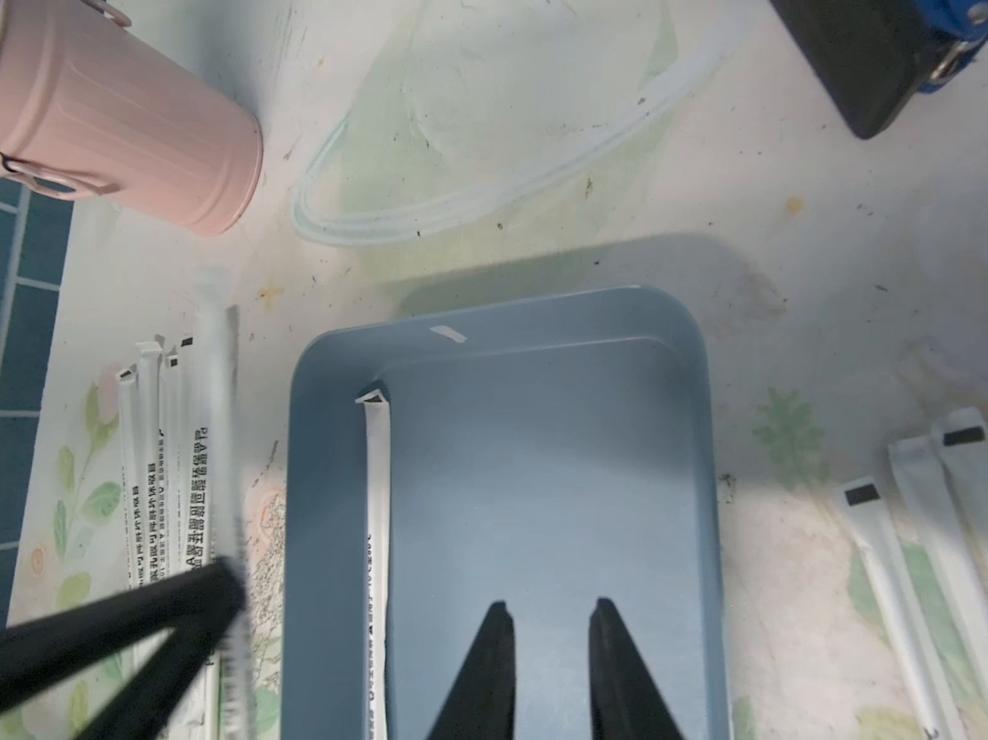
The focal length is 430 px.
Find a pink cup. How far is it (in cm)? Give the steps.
Position in the image: (88, 115)
Endpoints: (79, 198), (146, 45)
Span in pixels = sqrt((146 - 79)**2 + (198 - 45)**2) = 167 px
Real span ~ 8.9 cm
Depth = focal length * real span / span in pixels = 430 * 8.9 / 167 = 22.9 cm
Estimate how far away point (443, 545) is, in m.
0.208
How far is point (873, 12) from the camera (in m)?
0.132
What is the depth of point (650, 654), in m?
0.170
